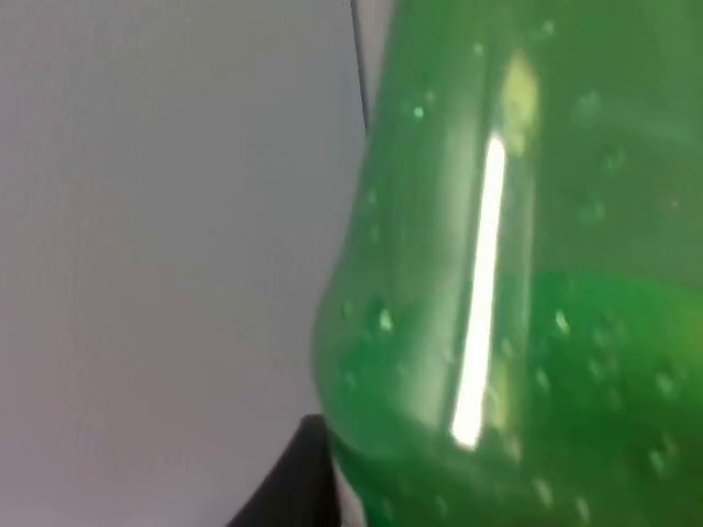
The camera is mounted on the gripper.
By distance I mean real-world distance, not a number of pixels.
The segment joining the spot at pixel (266,292) and the spot at pixel (11,159) has a length of 3.9 inches.
From the lens, the spot at pixel (59,153) is about 8.2 inches away.
Measured from the camera, the spot at pixel (11,159) is 7.9 inches away.
The distance between the lens and the spot at pixel (294,64) is 9.3 inches.
The range from the camera to the spot at pixel (266,292) is 10.2 inches.
The image puts the spot at pixel (275,242) at a depth of 10.0 inches.
